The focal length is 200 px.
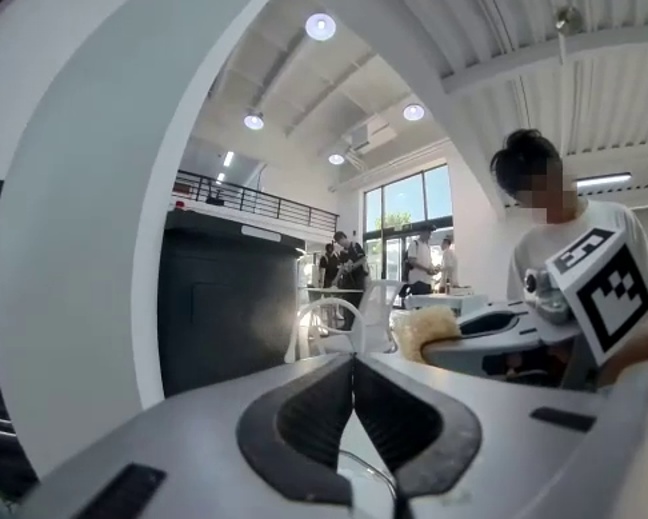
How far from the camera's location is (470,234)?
13.918 ft

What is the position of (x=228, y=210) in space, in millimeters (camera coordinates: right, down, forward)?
(-3079, -1549, 6078)

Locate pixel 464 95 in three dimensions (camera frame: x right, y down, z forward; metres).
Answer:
(1.223, -1.483, 1.193)

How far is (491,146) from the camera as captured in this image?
6.180 feet

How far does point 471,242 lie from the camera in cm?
420.7

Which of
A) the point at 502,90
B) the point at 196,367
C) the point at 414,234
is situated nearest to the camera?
the point at 196,367

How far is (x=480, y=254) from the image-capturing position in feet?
13.131

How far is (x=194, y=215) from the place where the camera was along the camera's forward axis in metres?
0.445

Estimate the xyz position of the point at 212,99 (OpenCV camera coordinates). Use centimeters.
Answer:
(-350.4, -472.9, 467.6)

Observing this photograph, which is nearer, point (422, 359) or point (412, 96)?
point (422, 359)

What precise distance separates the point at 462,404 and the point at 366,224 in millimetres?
7665

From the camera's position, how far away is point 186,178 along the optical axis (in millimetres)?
5357

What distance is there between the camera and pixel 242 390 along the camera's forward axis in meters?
0.070

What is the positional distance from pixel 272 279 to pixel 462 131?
2404 mm

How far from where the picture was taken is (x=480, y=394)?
0.051 m

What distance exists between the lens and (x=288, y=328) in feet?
2.333

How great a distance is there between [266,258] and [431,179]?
20.920ft

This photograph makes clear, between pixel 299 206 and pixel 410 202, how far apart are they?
4022 mm

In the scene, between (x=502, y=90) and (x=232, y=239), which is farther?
(x=502, y=90)

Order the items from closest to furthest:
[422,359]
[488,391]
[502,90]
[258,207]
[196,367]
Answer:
[488,391] → [422,359] → [196,367] → [502,90] → [258,207]

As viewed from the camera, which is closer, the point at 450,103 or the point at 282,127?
the point at 450,103

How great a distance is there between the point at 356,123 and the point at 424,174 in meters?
2.761

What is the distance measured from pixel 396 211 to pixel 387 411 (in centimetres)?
699.2
